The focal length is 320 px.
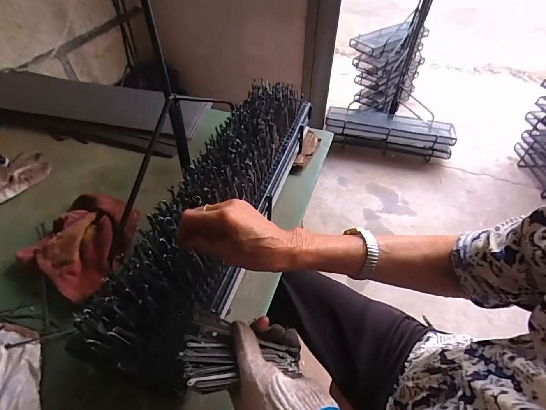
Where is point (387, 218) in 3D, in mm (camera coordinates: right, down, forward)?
(502, 59, 1409)

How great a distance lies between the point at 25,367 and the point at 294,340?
36.2 cm

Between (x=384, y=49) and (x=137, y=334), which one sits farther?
(x=384, y=49)

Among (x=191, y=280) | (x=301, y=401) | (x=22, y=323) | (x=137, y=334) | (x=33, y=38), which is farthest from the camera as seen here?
(x=33, y=38)

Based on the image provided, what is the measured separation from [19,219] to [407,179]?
4.815ft

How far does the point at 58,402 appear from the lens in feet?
1.323

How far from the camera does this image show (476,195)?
60.28 inches

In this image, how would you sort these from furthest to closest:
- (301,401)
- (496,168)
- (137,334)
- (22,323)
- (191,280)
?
(496,168), (22,323), (191,280), (137,334), (301,401)

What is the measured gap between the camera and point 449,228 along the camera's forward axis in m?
1.410

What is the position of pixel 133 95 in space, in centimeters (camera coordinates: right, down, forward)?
(-36.0, -28.3, 83.0)

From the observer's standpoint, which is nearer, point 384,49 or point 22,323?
point 22,323

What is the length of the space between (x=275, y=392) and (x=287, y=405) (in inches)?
0.58

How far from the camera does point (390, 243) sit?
0.387 meters

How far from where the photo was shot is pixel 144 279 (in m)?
0.388

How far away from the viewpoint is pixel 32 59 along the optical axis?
3.508 ft

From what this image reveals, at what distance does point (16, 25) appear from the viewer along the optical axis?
3.206ft

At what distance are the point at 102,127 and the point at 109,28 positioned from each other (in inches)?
33.65

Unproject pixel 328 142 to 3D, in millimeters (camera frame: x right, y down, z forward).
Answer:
(134, -150, 773)

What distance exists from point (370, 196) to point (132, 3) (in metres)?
1.352

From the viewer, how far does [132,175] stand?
658 mm

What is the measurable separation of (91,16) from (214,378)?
1.457 metres

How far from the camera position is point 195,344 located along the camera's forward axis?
34.5cm

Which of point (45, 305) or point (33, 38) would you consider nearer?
point (45, 305)
